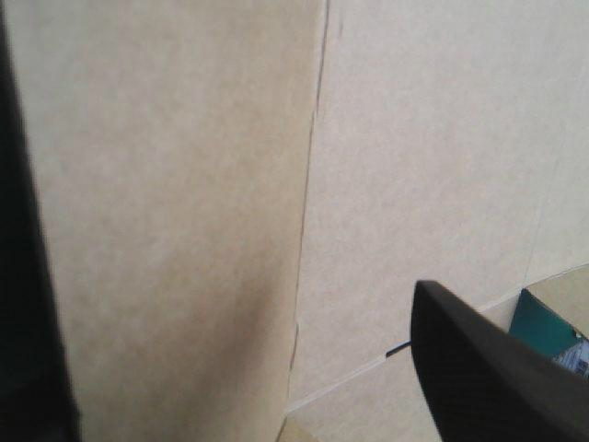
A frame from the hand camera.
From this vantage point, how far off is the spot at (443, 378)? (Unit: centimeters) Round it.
Roughly 10 centimeters.

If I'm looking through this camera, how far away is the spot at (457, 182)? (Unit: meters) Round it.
Roughly 0.22 meters.

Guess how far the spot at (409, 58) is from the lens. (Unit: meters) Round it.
Roughly 0.17 meters.

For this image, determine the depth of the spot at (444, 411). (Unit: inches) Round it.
Roughly 4 inches.

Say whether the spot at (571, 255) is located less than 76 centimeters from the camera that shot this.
Yes.

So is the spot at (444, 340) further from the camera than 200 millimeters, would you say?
No.

